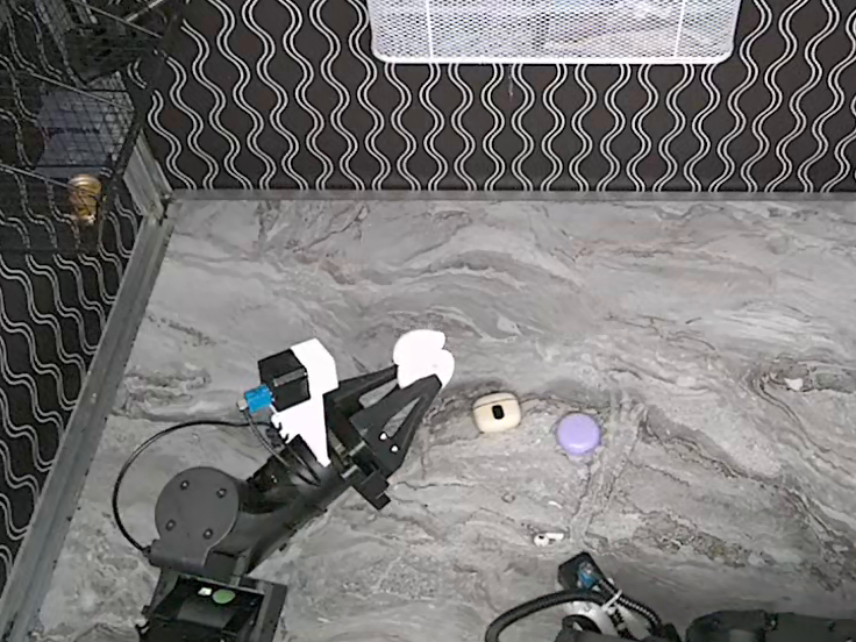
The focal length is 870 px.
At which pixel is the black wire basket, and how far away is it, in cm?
(19, 133), 95.2 cm
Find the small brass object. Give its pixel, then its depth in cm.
(84, 187), 83.1 cm
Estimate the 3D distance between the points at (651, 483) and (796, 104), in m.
0.544
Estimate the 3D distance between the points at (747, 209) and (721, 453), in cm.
39.0
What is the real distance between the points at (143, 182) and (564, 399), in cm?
67.7
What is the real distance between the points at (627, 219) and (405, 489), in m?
0.485
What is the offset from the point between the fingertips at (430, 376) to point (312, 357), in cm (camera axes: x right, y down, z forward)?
-7.5, -2.2, -8.8
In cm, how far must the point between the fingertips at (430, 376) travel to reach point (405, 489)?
30.1
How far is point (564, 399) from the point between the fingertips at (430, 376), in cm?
35.3
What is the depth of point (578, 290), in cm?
112.8
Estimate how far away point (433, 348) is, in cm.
69.9
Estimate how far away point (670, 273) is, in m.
1.148
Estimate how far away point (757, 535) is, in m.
0.918
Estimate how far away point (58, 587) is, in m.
0.896
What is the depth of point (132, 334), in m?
1.094
